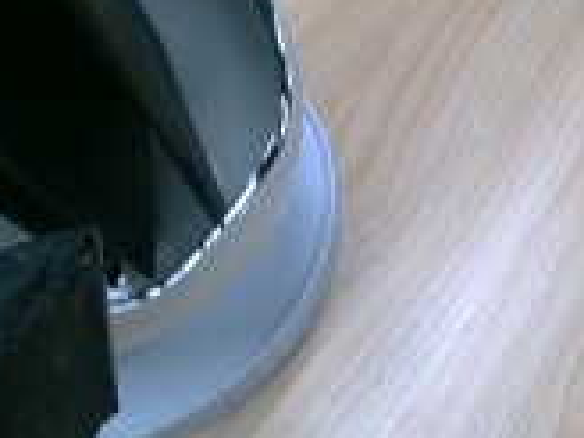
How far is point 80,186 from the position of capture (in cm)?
20.6

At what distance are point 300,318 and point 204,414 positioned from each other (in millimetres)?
41

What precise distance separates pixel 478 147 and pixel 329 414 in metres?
0.111

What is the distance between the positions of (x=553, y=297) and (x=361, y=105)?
0.343ft

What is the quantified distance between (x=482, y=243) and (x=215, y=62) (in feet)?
0.350

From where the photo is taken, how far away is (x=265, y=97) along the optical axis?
22.9 cm

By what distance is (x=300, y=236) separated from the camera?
0.256 metres

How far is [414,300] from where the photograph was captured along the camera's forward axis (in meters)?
0.252

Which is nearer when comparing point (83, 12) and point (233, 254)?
point (83, 12)

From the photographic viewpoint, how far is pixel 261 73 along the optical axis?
228 millimetres

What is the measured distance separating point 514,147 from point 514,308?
0.210 ft

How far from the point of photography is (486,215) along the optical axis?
0.865ft

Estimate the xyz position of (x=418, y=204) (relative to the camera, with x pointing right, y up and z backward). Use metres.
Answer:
(0.045, 0.005, -0.270)

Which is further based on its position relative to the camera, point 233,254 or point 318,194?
point 318,194

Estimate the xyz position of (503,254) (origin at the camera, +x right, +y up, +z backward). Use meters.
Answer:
(0.072, -0.012, -0.255)

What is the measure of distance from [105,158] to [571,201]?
15.4cm

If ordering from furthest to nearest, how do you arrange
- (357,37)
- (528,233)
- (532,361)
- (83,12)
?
(357,37), (528,233), (532,361), (83,12)

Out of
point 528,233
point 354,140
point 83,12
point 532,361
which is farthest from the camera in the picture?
point 354,140

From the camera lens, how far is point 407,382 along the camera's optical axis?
0.238 m

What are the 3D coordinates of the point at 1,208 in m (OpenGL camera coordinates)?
(-0.064, 0.002, -0.180)

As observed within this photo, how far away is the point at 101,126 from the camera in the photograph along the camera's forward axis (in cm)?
22.3

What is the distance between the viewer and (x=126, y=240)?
0.754 ft

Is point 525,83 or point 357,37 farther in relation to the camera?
point 357,37
